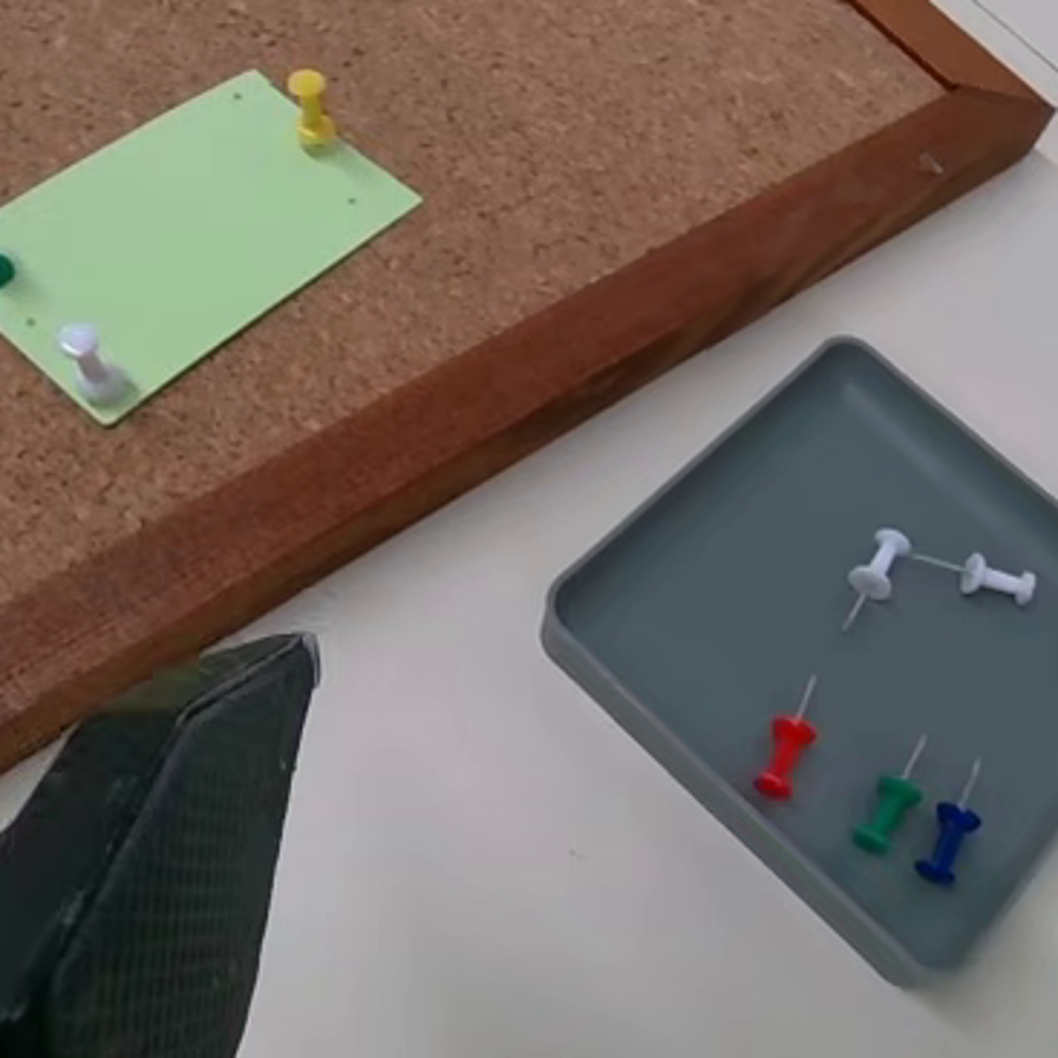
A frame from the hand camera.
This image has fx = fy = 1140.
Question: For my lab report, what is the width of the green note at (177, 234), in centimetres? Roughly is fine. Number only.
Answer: 7

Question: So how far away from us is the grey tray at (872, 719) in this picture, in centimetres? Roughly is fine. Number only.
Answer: 20

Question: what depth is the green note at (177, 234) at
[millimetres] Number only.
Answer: 213

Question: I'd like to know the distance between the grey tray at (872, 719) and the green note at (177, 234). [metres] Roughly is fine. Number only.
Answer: 0.16

